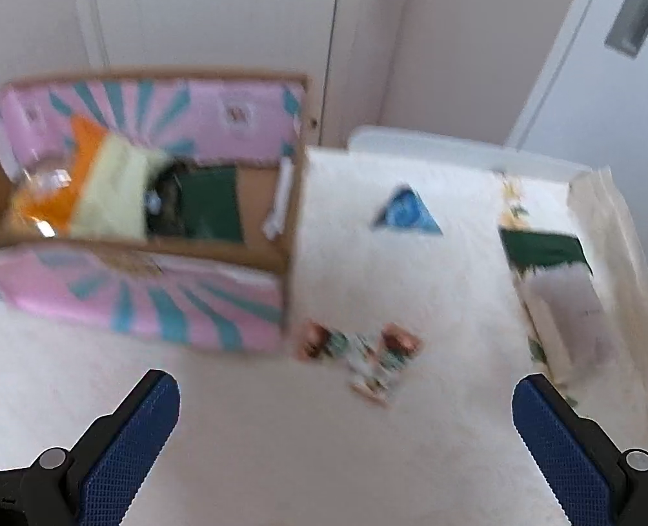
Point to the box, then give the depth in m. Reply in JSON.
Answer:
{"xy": [122, 249], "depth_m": 0.185}

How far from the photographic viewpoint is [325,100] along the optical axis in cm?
121.8

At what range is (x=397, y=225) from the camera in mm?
328

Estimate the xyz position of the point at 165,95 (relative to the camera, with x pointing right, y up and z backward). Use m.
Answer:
(-0.131, 0.137, -0.287)

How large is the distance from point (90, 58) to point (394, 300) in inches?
51.60

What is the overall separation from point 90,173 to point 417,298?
264 millimetres

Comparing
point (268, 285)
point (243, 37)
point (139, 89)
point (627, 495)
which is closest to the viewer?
point (627, 495)

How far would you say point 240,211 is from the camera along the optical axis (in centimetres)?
31.8

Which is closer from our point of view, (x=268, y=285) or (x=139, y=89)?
(x=268, y=285)

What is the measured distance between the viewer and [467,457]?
230mm

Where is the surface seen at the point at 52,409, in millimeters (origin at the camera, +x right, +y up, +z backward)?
(-196, -103, -221)

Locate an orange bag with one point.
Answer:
(51, 191)

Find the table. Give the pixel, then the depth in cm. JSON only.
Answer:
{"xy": [283, 513], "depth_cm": 20.5}

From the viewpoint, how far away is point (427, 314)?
11.38 inches

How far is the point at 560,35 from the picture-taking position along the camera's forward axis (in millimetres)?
266

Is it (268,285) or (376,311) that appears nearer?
(268,285)

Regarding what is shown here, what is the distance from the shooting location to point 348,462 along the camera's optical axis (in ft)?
0.742

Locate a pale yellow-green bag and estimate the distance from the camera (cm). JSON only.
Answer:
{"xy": [115, 194], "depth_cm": 26.4}

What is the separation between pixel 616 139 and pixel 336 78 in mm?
945

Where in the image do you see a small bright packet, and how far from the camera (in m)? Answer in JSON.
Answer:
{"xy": [361, 352], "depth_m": 0.269}

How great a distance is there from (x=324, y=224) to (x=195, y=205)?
0.355 feet

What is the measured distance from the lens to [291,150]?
0.332 metres
